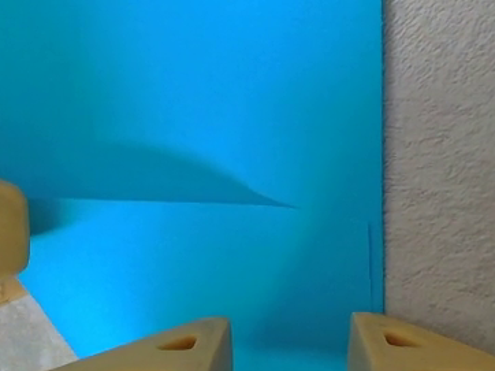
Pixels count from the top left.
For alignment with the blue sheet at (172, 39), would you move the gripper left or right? Hmm, left.
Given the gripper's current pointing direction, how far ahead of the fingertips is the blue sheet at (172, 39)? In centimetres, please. 3.6 centimetres more.
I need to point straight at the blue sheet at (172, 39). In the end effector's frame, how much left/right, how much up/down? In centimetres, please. Move 2.4 centimetres to the left and 4.3 centimetres up.
